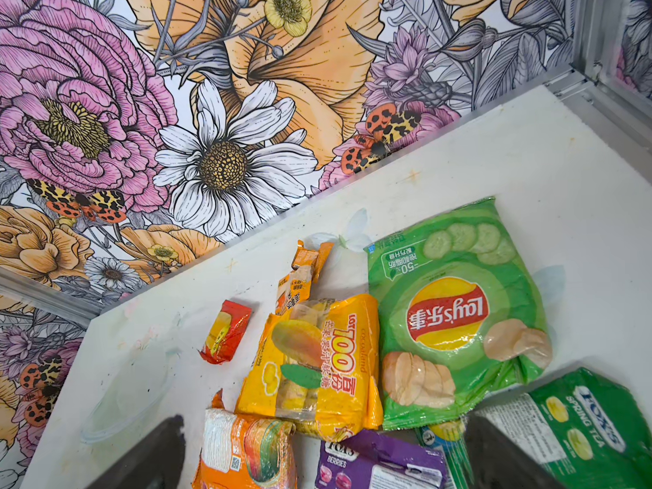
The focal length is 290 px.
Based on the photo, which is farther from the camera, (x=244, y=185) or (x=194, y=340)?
(x=244, y=185)

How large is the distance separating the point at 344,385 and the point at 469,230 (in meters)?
0.217

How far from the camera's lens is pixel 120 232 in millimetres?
635

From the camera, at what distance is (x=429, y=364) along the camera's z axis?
289mm

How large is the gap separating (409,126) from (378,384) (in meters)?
0.401

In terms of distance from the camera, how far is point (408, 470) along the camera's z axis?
243 millimetres

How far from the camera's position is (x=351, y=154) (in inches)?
21.48

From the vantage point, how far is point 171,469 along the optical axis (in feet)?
0.263

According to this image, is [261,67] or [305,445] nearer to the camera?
[305,445]

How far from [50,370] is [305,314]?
30.89 inches

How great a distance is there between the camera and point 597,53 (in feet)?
1.396

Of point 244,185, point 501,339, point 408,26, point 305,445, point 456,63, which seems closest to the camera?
point 501,339

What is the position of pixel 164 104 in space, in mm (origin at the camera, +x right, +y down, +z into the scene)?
(-245, -197, 458)

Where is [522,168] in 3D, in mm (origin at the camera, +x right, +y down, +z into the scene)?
(248, -88, 380)

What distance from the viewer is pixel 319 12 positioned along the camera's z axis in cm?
39.5

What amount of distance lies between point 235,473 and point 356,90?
49.8 cm

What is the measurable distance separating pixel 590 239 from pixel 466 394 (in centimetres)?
19.6

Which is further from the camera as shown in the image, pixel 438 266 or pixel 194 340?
pixel 194 340

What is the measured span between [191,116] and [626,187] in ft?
1.839

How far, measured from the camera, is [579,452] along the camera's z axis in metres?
0.202

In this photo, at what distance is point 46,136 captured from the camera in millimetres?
481

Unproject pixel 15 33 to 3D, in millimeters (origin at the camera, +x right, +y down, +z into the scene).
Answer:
(-394, -250, 390)

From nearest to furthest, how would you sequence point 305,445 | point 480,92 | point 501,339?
point 501,339 → point 305,445 → point 480,92
